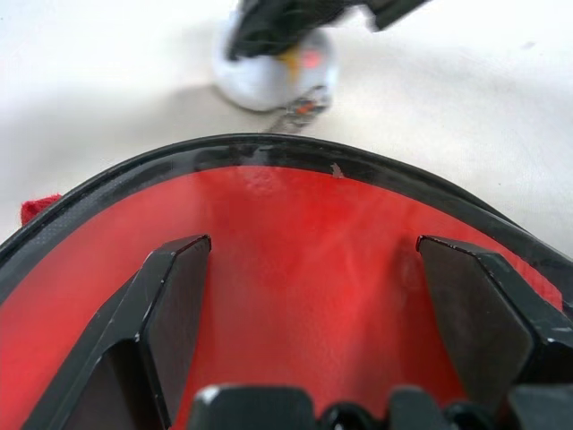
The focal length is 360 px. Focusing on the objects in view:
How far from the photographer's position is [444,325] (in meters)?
0.09

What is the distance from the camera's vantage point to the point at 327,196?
0.409 ft

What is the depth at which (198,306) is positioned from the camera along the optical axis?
0.311 feet

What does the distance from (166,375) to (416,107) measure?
0.18m

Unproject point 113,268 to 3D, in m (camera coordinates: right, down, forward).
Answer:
(-0.052, 0.015, 0.105)

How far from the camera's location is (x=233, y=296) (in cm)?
10.1

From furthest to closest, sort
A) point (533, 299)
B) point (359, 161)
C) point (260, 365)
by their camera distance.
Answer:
point (359, 161), point (260, 365), point (533, 299)

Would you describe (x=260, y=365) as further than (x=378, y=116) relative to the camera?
No

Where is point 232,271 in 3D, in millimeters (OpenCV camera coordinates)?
(-16, 16, 106)

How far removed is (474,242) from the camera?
0.378 feet

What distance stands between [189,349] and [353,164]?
3.40 inches

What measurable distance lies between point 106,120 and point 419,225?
148mm

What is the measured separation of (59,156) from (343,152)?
0.12 meters

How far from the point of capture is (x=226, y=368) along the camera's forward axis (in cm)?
8.9

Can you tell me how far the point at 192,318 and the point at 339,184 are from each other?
0.228ft

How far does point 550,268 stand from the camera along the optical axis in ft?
0.37

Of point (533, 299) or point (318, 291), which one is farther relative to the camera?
point (318, 291)

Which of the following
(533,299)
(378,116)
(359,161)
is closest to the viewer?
(533,299)

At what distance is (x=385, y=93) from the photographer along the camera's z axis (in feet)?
0.64

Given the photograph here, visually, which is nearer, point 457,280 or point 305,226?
point 457,280

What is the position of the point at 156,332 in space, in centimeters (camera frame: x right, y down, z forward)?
(-2.4, 2.1, 6.3)

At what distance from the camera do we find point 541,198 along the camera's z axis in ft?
0.51

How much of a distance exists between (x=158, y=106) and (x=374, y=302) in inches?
5.63
